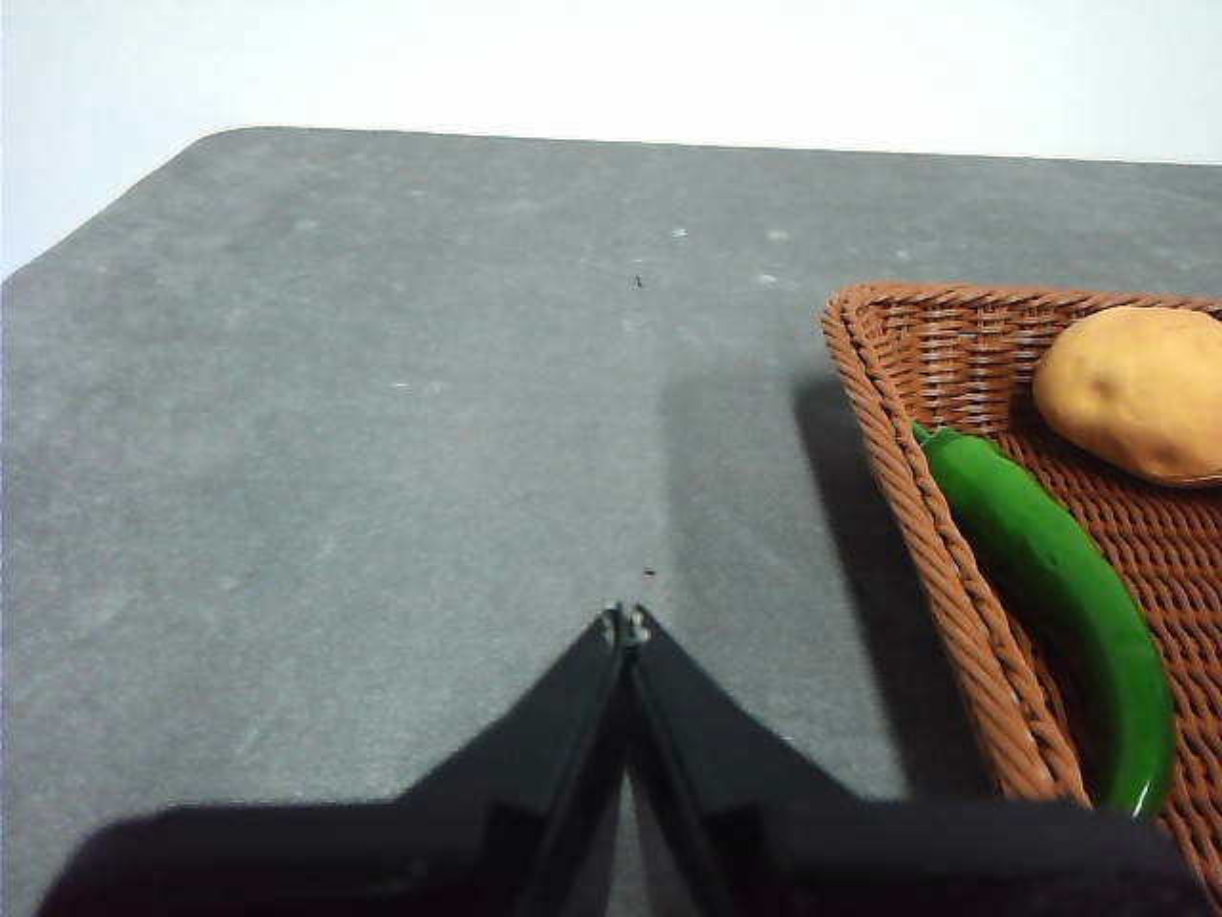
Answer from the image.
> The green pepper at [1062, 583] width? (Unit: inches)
approximately 1.2 inches
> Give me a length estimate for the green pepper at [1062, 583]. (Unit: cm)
approximately 12.6 centimeters
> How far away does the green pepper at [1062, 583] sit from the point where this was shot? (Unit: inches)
approximately 10.0 inches
